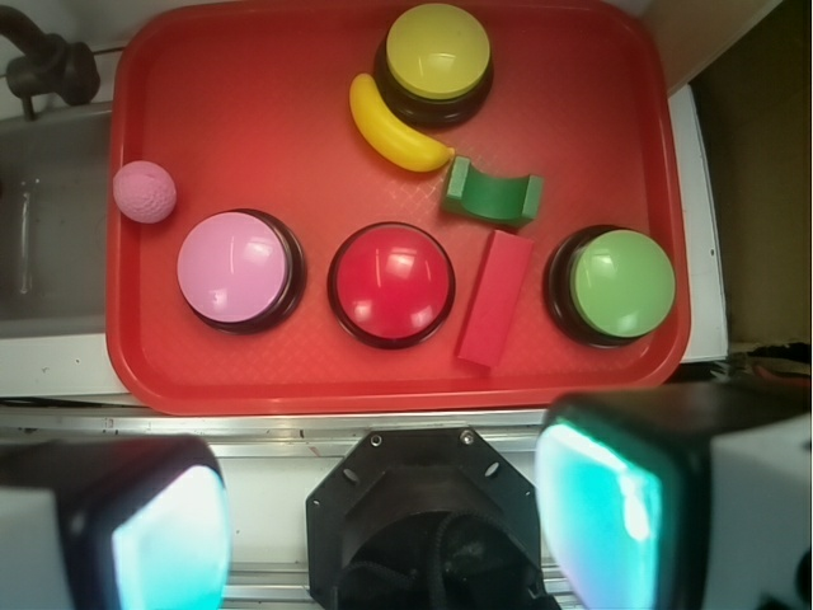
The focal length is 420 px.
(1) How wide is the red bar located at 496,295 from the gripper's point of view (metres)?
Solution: 0.029
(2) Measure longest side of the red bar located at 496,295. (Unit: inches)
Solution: 3.6
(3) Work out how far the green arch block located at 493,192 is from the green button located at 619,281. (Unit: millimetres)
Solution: 101
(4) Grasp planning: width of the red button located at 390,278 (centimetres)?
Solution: 8.2
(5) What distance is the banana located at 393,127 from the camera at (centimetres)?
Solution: 27.9
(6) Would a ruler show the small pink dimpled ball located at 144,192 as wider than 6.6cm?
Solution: No
